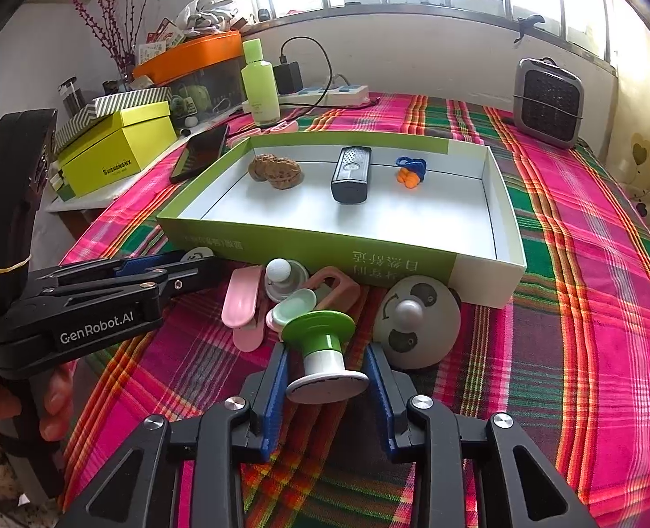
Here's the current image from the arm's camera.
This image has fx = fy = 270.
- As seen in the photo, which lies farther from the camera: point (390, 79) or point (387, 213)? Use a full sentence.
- As for point (390, 79) and point (387, 213), the farther away is point (390, 79).
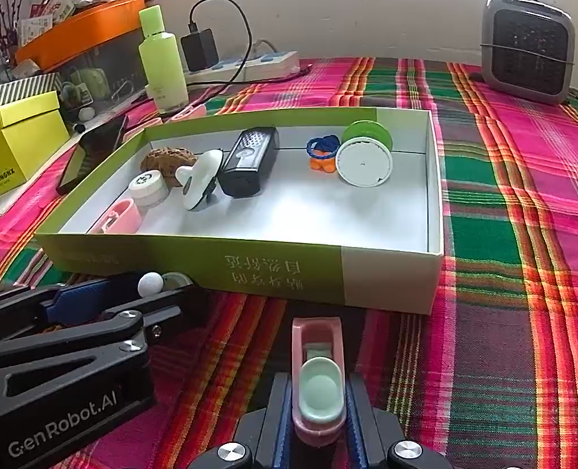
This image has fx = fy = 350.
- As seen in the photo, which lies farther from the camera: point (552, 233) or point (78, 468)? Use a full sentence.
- As for point (552, 233) and point (78, 468), the farther away is point (552, 233).
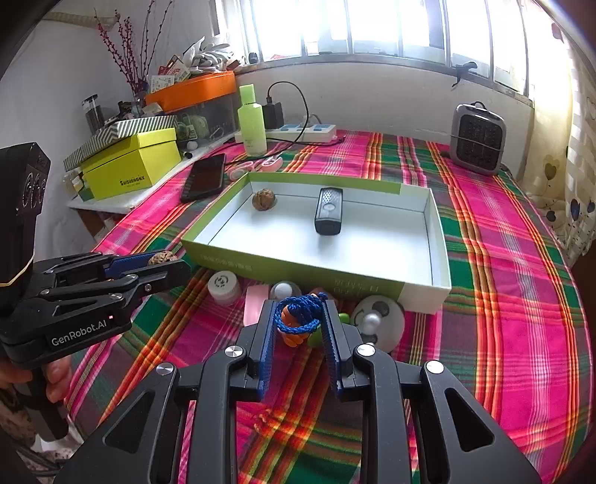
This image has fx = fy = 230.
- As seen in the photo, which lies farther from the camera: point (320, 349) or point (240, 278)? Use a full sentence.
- As for point (320, 349) and point (240, 278), the farther away is point (240, 278).
